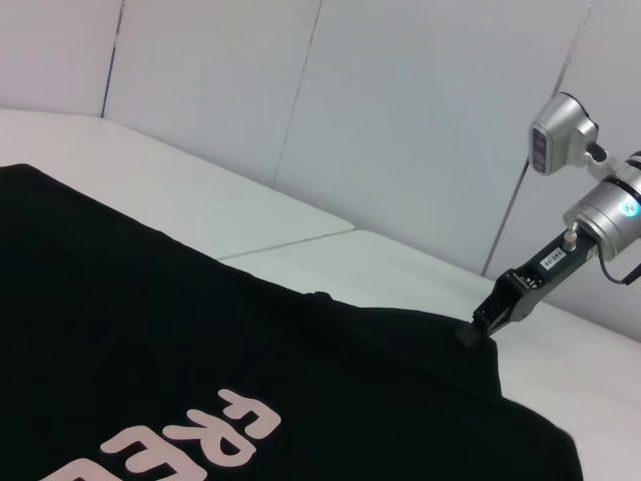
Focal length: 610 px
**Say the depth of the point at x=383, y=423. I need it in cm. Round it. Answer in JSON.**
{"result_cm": 39}

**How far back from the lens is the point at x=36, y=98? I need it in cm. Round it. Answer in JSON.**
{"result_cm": 97}

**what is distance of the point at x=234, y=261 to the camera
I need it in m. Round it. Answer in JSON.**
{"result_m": 0.62}

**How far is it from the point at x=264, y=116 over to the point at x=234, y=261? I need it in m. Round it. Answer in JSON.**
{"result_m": 0.39}

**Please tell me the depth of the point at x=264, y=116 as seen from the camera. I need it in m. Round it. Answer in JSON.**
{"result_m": 0.94}

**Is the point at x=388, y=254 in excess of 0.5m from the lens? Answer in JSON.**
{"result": true}

